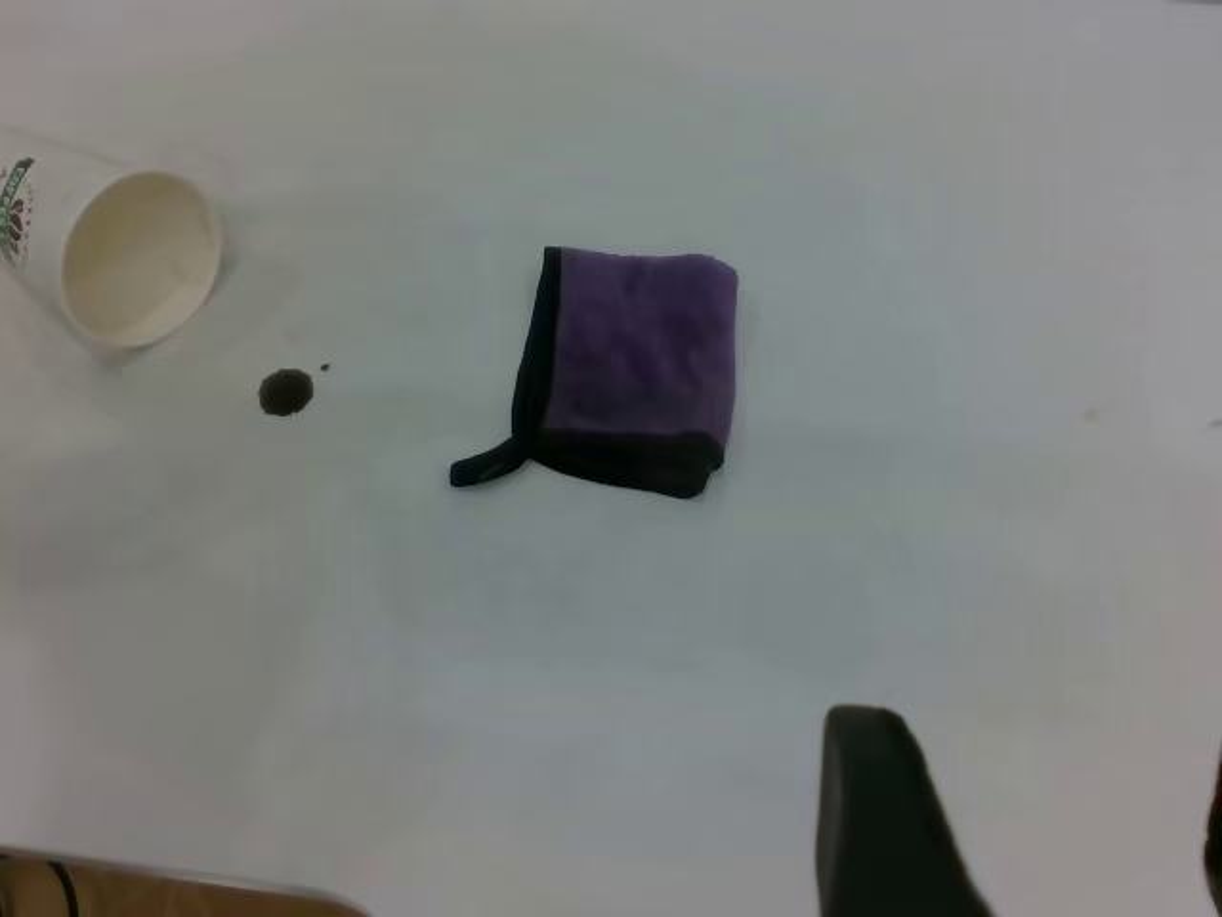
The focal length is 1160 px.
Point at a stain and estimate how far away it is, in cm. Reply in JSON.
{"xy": [287, 390], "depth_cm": 57.3}
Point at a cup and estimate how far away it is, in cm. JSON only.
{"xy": [111, 243], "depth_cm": 57.1}
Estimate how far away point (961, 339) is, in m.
0.579
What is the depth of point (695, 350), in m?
0.555
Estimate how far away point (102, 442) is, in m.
0.560
